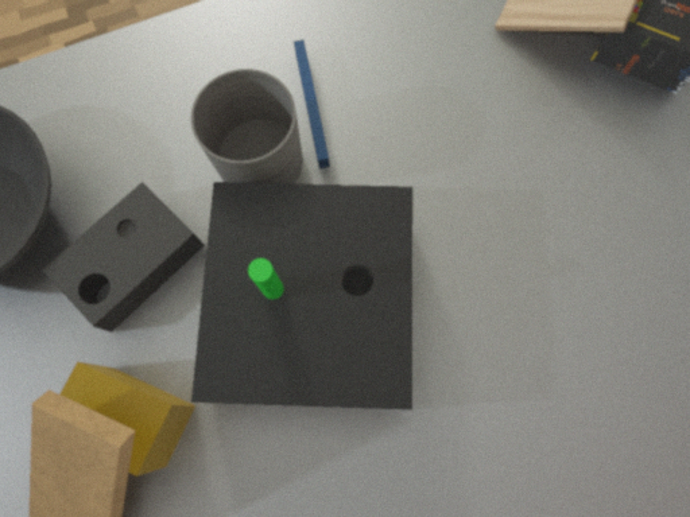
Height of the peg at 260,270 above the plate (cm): 4.5 centimeters
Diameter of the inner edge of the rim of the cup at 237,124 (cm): 5.9 centimeters
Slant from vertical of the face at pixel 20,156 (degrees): 47°
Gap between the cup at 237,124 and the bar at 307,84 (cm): 0.9 centimeters
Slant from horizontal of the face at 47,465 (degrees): 42°
